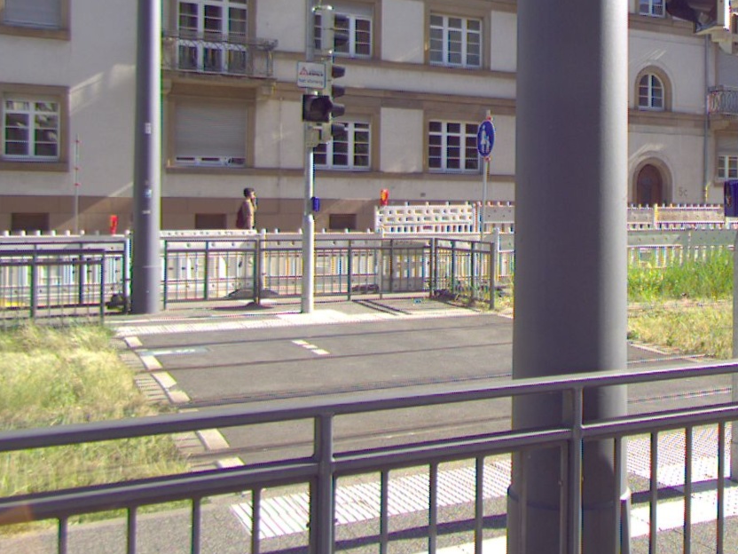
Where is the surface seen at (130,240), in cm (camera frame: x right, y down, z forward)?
(-317, -50, 1272)

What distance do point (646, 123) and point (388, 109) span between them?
31.2 ft

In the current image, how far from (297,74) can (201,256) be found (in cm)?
416

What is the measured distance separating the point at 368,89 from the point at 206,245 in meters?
13.4

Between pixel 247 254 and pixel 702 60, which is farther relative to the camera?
pixel 702 60

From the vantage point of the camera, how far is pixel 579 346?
29.0ft

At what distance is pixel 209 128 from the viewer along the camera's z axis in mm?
24644

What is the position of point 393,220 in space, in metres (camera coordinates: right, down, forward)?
(0.48, -1.01, 16.54)

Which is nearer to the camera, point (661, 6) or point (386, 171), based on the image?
point (661, 6)

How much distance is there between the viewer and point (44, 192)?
76.6 feet

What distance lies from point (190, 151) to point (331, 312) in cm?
1385

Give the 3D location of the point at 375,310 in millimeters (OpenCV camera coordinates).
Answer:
(122, 425, 11985)

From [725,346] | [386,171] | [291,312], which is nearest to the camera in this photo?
[725,346]

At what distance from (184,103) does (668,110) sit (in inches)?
637

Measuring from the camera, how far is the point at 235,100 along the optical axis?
2477 cm

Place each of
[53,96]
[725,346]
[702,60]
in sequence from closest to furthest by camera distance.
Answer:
[725,346]
[53,96]
[702,60]

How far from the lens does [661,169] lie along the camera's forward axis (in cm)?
2961

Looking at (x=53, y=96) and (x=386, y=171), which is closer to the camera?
(x=53, y=96)

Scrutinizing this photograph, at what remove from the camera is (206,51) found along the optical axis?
2478 cm

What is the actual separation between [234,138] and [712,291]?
48.9ft

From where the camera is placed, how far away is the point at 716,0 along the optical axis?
4.47m

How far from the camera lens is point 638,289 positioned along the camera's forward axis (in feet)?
43.0

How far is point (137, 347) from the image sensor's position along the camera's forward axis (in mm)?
9471
